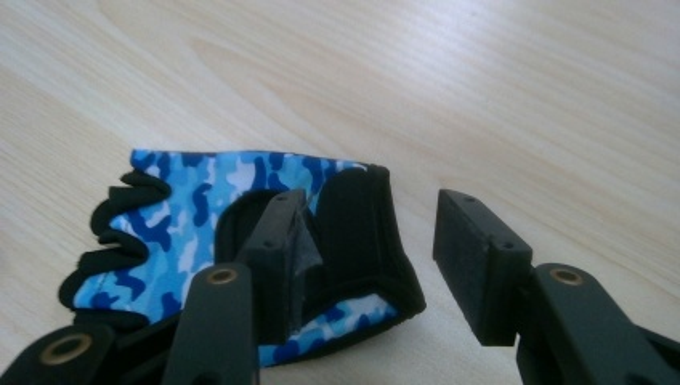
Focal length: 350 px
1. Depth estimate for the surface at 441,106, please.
18.4cm
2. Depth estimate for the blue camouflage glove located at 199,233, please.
13.3cm
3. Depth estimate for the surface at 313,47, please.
19.4cm
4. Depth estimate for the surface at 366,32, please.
20.1cm
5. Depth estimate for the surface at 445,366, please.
13.4cm
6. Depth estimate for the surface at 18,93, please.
16.8cm
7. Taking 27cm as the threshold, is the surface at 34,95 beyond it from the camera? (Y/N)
N
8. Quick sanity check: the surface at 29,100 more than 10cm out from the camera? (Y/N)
Y
